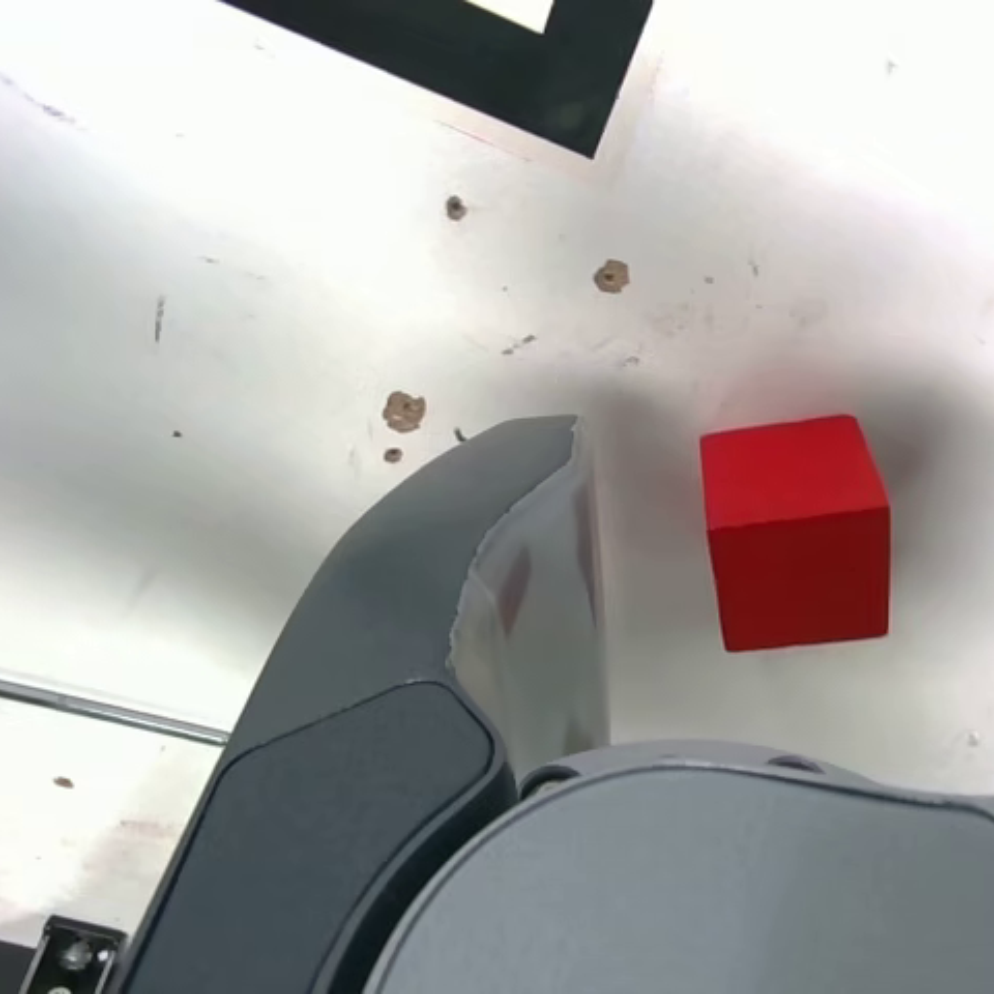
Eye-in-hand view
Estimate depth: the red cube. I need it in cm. The image puts the red cube at a depth of 17.5 cm.
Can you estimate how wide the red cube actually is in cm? The red cube has a width of 3.8 cm.
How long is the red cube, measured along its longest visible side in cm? The length of the red cube is about 5.5 cm.
